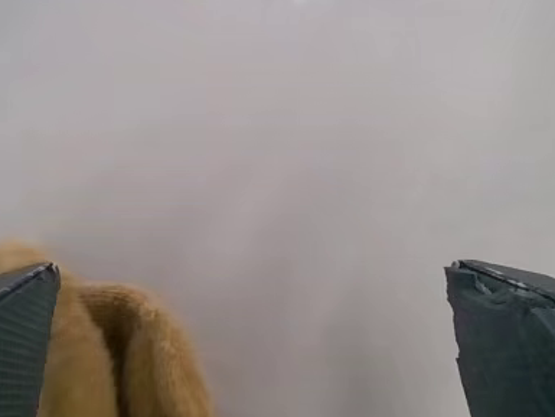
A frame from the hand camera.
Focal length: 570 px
### Find the distance between point (2, 354) and point (524, 371). Use mm. Roughly is fine.
~69 mm

### closer to camera: point (554, 377) or point (137, 370)?
Point (554, 377)

### Point (519, 280) — depth in mm? Roughly is fine.
~86 mm

